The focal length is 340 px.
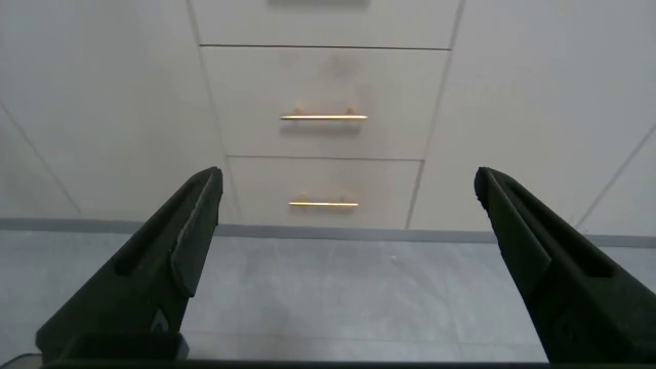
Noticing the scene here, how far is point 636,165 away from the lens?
71.6cm

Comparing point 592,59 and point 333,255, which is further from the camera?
point 333,255

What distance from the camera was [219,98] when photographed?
0.618 meters

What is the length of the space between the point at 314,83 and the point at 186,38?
22.0 centimetres

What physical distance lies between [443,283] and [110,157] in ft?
2.599

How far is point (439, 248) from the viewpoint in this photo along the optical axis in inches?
33.40

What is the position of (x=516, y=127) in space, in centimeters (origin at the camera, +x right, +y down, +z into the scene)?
(36.6, -10.8, 64.9)

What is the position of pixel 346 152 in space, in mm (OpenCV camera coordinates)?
(41, -65, 698)

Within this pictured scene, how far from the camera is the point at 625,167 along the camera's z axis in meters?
0.721

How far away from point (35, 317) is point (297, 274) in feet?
1.874

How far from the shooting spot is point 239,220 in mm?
865

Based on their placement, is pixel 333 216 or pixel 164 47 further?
pixel 333 216

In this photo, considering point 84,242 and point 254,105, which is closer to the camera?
point 254,105

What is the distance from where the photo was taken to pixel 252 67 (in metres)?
0.573

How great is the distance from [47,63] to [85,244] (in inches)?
18.74

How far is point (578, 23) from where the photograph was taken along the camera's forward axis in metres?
0.513

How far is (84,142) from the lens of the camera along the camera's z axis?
0.699 meters

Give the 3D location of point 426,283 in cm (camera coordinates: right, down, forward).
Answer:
(22.9, 23.0, 77.1)

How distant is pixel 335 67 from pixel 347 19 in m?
0.078

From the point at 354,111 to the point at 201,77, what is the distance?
0.280 meters

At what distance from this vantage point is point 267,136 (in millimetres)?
675
